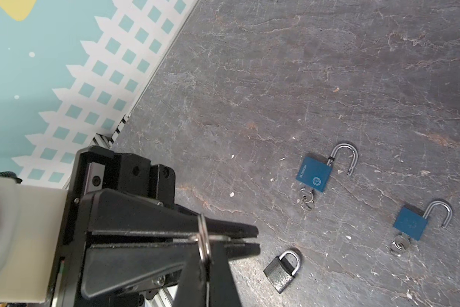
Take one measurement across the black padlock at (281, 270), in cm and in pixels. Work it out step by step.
Actual size ≈ 5.1 cm
Edges: (271, 282), (297, 253)
Apparent size = √((297 − 271)² + (282 − 253)²) = 39 px
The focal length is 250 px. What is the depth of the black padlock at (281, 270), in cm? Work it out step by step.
Distance = focal length × actual size ÷ apparent size = 250 × 5.1 ÷ 39 = 32.7 cm
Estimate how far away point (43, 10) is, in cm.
50.2
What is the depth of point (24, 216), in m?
0.112
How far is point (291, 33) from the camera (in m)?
0.449
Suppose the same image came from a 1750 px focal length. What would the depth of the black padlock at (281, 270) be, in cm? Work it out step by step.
Distance = focal length × actual size ÷ apparent size = 1750 × 5.1 ÷ 39 = 228.8 cm
